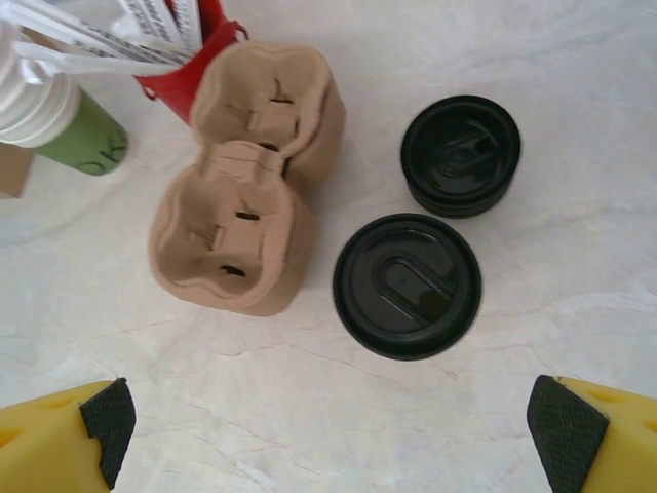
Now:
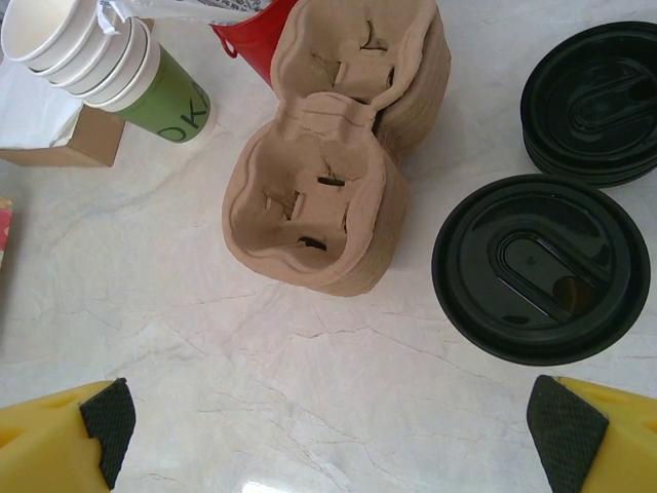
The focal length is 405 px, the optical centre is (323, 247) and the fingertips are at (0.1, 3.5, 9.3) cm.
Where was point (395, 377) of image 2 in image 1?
[310, 384]
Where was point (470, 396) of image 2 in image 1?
[373, 394]
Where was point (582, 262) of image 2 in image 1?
[437, 280]
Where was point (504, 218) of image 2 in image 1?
[383, 248]
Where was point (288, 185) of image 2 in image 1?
[209, 220]
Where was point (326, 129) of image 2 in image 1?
[241, 173]
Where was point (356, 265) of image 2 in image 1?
[272, 289]
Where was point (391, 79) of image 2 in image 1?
[297, 130]
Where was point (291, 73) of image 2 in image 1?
[209, 122]
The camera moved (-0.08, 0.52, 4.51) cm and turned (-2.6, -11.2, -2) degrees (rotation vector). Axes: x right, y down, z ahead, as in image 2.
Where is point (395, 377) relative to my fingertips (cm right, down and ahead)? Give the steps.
Match in image 1: (310, 384)
Lens distortion: small
With the camera's turn undone = (310, 384) rotated by (2.6, 11.2, 2) degrees = (385, 366)
Shift in y = 366 - 377 = -11 px
Pixels from centre = 366 - 247 = 119 px
Depth = (focal length * move down - pixels from centre * move ahead) / shift = (405 * 0.52 - 119 * 4.51) / (-11) = (210.6 - 536.69) / (-11) = -326.09 / (-11) = 29.6 cm
Right of the camera = (x - centre x) * depth / focal length = (395 - 323) * 29.6 / 405 = 5.3 cm
Down from the camera = (y - centre y) * depth / focal length = (377 - 247) * 29.6 / 405 = 9.5 cm
Offset = (right, down, depth) - fingertips = (5.3, 9.5, 29.6) - (0.1, 3.5, 9.3) = (5.2, 6.0, 20.3) cm
Between the fingers? no
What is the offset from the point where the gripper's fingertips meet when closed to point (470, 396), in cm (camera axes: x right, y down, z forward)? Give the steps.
Match in image 1: (373, 394)
Lens distortion: small, but the parallax is too slight for a reliable depth
Depth ≈ 28.0 cm
Right of the camera ≈ 10.3 cm
Down from the camera ≈ 10.4 cm
Offset = (right, down, depth) - fingertips = (10.3, 10.4, 28.0) - (0.1, 3.5, 9.3) = (10.2, 6.9, 18.7) cm
Between the fingers? no
